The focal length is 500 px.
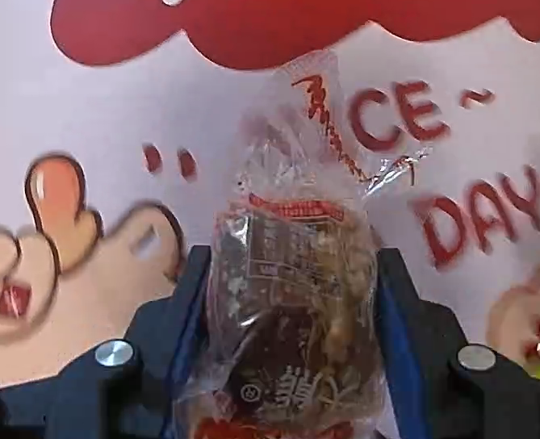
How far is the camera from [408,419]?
3.10 inches

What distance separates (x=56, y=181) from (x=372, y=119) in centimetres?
13.8

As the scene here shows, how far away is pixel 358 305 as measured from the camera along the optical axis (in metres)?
0.104

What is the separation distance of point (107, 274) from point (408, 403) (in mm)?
134

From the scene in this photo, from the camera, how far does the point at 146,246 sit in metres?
0.188

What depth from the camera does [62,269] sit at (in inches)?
7.17

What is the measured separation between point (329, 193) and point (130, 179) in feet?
0.352

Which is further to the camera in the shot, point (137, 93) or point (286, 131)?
point (137, 93)

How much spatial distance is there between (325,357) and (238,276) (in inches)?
1.03

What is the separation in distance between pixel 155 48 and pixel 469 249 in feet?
0.543

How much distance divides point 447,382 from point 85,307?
0.142m

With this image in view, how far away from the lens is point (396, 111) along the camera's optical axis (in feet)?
0.699

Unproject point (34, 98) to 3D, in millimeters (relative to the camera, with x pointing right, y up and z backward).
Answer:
(-108, 51, -203)

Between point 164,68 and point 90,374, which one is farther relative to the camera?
point 164,68

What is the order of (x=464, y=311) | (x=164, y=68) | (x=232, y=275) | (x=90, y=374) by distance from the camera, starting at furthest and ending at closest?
1. (x=164, y=68)
2. (x=464, y=311)
3. (x=232, y=275)
4. (x=90, y=374)

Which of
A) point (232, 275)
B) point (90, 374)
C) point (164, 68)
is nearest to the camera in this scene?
point (90, 374)

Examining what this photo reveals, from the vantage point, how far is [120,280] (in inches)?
7.19

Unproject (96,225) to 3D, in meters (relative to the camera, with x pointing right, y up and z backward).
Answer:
(-0.068, -0.004, -0.189)

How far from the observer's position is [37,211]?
0.188 m

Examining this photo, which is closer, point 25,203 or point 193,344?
point 193,344

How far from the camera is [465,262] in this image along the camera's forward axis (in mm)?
194

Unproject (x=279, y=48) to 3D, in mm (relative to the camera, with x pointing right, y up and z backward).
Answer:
(4, 78, -219)

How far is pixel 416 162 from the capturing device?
0.206m
